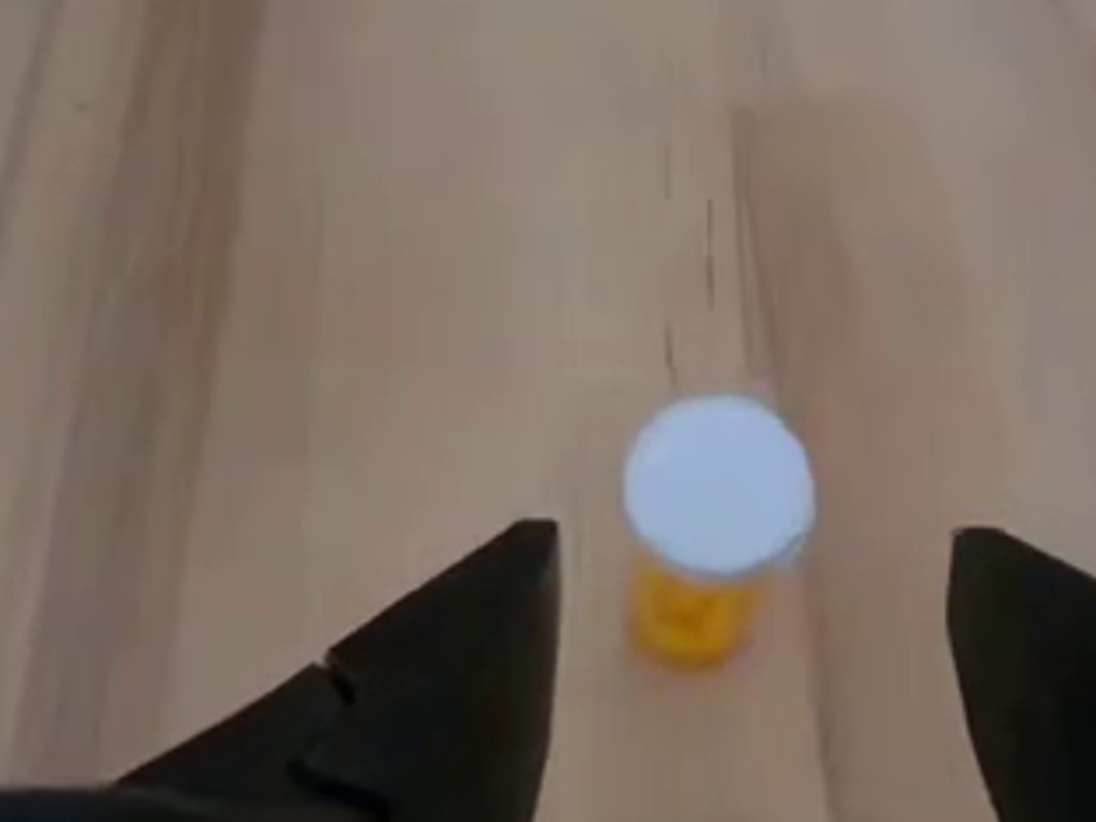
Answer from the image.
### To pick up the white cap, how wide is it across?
2.6 centimetres.

